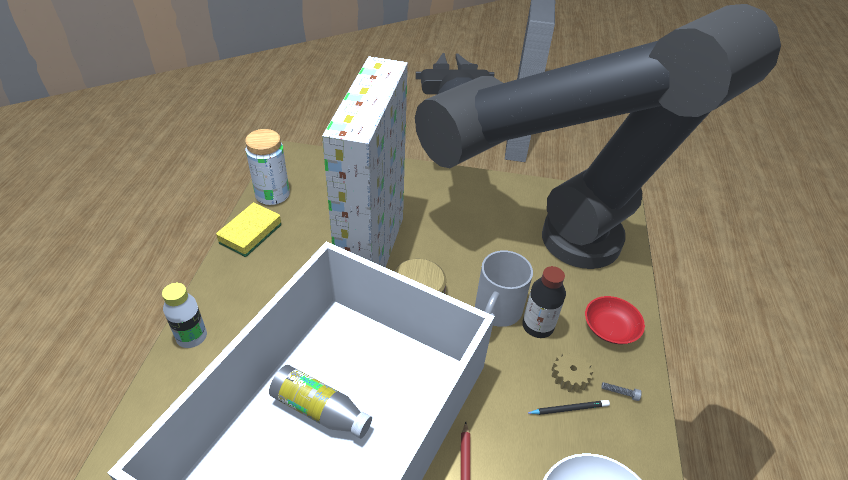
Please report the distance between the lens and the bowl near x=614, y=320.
Roughly 90.8 centimeters.

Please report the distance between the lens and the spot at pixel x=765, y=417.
Roughly 186.1 centimeters.

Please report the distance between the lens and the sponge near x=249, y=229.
Roughly 97.8 centimeters.

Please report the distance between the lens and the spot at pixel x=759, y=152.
Roughly 286.6 centimeters.

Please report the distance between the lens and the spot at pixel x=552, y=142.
Roughly 284.3 centimeters.

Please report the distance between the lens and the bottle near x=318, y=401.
Roughly 74.1 centimeters.

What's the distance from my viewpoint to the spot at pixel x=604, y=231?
Around 93.1 centimeters.

